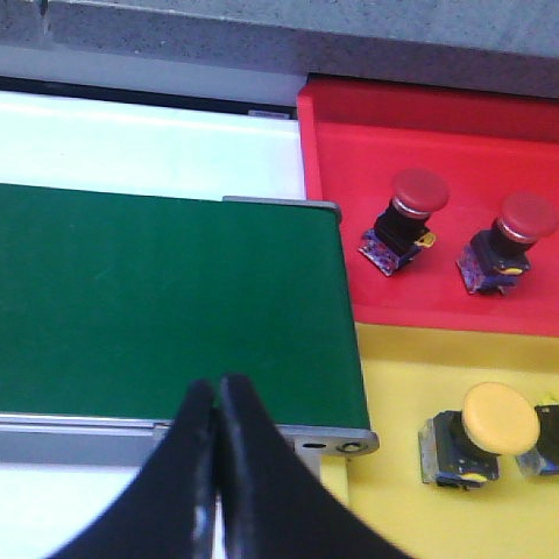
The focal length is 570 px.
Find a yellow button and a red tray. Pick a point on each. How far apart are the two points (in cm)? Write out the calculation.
Yellow button: pixel (500, 419), depth ≈ 28.7 cm
Red tray: pixel (494, 146), depth ≈ 53.0 cm
Offset across the image ≈ 21.9 cm
Depth offset = 53.0 − 28.7 = 24.3 cm
Total distance = √(offset across the image² + depth offset²) = √(21.9² + 24.3²) = 32.7 cm
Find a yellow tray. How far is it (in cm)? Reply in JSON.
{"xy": [419, 369], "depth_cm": 38.5}
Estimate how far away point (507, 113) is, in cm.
51.3
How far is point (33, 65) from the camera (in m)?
0.503
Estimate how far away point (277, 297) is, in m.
0.331
